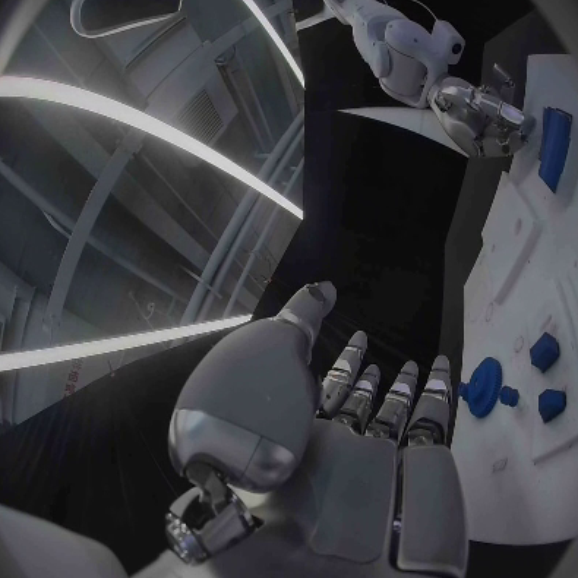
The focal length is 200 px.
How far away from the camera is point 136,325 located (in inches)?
85.04

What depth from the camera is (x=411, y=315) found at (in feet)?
3.575

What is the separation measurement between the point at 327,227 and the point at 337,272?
46.3cm

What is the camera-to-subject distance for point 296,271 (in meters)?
1.628

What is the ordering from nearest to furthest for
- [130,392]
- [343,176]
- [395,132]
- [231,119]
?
[130,392] → [395,132] → [343,176] → [231,119]

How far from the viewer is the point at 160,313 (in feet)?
7.848

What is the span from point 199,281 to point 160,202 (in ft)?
3.156

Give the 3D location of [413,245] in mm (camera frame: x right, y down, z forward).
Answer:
(866, -254, 1208)

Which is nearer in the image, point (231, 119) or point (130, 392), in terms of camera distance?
point (130, 392)

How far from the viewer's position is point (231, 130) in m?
2.298

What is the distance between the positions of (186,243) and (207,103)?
1437 millimetres

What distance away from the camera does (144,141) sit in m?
1.560

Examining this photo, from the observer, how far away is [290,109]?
9.379 feet

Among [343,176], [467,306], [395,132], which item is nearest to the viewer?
[467,306]

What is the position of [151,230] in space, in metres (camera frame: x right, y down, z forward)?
(-1.632, -0.572, 1.991)

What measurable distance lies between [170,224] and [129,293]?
86.3 cm

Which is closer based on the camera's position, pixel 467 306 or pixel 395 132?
pixel 467 306

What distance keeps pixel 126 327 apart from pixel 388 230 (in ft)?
10.007

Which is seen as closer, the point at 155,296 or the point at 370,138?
the point at 370,138

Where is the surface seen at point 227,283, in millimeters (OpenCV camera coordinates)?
(-890, -73, 2782)

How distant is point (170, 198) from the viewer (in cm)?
203.9

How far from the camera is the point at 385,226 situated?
1.393 m

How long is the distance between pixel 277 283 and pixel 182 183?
5.342 feet
